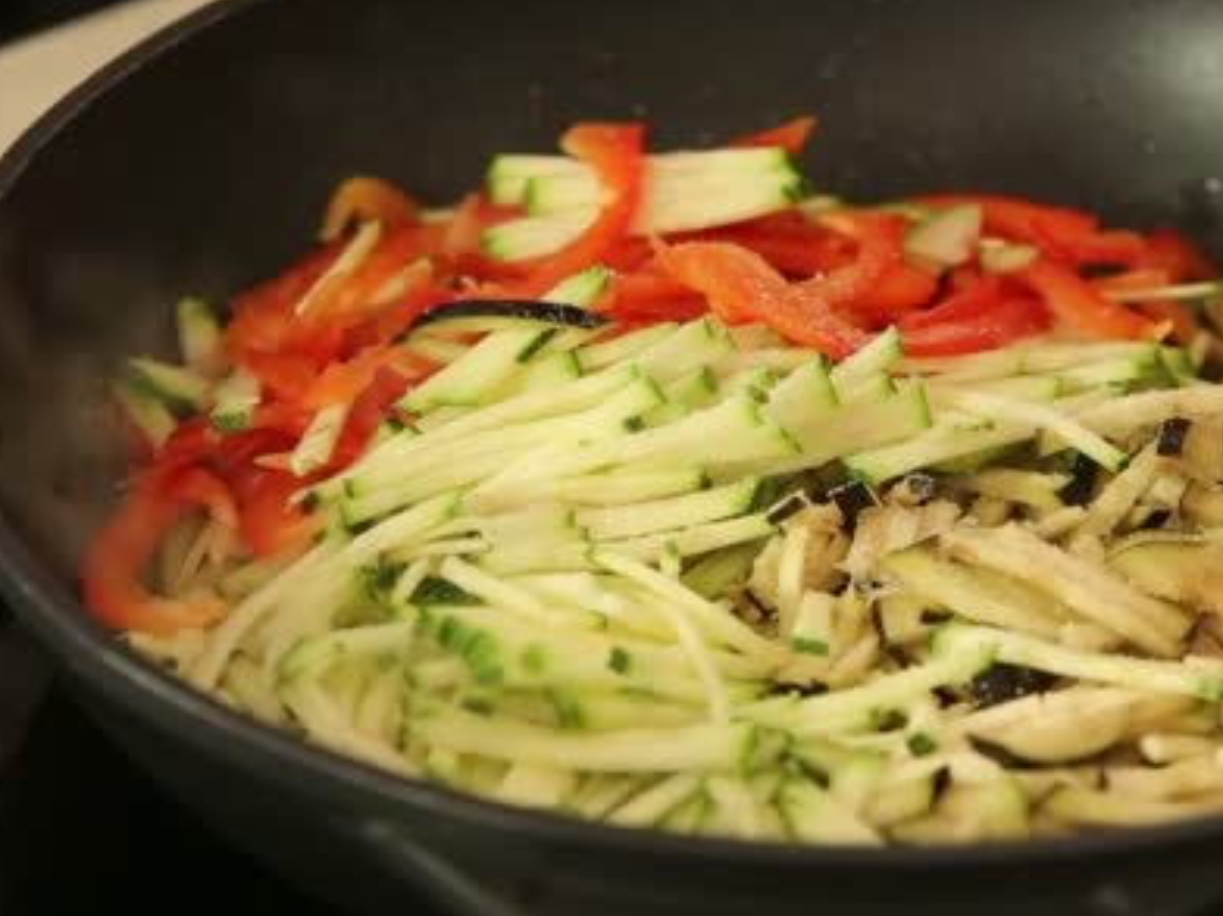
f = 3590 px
> Let's figure out how wide the sliced red bell pepper at (1046, 229) is. Use centimeters.
0.7
